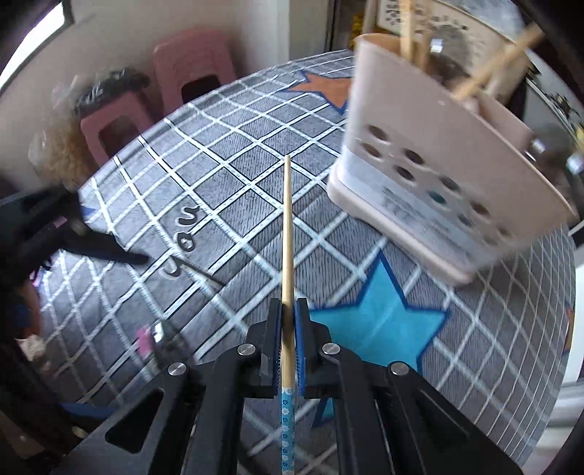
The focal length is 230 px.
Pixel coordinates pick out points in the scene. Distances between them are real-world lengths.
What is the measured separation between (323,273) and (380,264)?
46mm

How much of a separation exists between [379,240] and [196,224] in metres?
0.15

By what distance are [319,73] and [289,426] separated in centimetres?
44.5

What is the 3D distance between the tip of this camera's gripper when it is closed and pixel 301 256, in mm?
47

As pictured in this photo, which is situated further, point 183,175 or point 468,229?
point 183,175

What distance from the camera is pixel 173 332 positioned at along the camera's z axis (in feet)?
0.46

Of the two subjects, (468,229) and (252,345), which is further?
(468,229)

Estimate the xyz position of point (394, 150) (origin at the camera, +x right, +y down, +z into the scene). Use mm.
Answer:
(60, -55, 105)

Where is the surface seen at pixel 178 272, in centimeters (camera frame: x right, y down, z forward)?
(-8.2, 1.7, 15.7)

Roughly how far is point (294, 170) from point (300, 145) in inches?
1.44

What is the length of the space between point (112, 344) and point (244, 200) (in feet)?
0.55

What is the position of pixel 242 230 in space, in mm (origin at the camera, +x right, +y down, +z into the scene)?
(-34, -15, 170)

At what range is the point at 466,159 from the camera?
0.240ft

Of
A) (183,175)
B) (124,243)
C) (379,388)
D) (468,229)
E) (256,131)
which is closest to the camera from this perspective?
(379,388)

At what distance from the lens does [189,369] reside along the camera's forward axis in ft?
0.23

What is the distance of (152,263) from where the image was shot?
0.522ft

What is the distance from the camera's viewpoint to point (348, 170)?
0.485 ft

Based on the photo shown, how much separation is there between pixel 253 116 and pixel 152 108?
0.78m

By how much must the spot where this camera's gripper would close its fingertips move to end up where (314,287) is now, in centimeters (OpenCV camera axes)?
(1.9, -1.0, 2.4)

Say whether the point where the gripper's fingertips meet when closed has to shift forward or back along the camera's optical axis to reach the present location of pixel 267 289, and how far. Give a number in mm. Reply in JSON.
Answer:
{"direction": "forward", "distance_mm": 24}

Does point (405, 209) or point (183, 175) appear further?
point (183, 175)

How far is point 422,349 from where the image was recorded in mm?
132

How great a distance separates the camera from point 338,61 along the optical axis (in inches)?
12.84

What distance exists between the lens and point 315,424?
0.12 metres

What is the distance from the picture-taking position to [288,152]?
8.02 inches

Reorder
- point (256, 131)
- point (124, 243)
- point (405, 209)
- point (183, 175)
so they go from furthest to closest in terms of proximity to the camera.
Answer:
point (256, 131) > point (183, 175) > point (124, 243) > point (405, 209)

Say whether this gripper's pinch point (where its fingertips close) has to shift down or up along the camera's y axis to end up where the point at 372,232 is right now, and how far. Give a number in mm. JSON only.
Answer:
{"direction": "up", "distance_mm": 50}
